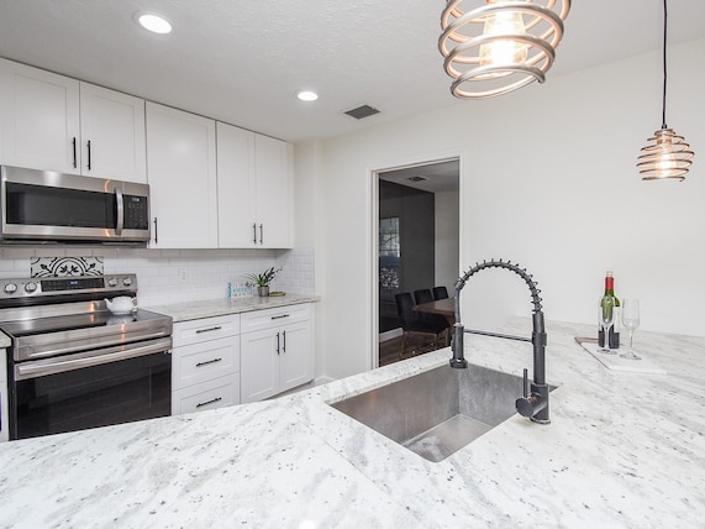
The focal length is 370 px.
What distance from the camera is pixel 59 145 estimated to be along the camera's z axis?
7.41 ft

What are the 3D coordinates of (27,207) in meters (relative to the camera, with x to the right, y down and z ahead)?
(-1.82, -0.32, 2.13)

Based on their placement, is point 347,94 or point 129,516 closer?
point 129,516

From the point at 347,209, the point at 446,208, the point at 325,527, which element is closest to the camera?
the point at 325,527

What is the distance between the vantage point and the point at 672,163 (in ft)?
4.40

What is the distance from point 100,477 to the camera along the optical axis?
732mm

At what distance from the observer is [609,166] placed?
206 centimetres

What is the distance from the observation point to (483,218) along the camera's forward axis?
253 centimetres

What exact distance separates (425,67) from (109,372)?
252 centimetres

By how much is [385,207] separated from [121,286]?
12.0 feet

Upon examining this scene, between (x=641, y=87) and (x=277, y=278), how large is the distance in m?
3.19

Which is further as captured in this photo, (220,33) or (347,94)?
(347,94)

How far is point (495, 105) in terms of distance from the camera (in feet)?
8.10

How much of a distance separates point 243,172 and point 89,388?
6.37ft

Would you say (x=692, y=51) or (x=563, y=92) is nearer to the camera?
(x=692, y=51)

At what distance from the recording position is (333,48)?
6.36 feet

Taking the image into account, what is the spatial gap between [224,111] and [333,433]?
266cm

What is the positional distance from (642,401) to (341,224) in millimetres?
2659

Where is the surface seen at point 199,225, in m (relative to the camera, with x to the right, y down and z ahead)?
(-1.19, -0.30, 2.93)

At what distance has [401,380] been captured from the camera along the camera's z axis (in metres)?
1.29

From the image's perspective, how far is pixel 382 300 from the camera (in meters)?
5.58

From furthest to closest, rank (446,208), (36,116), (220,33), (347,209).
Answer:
(446,208) > (347,209) > (36,116) > (220,33)

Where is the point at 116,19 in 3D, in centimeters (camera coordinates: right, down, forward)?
(-107, -111, 172)
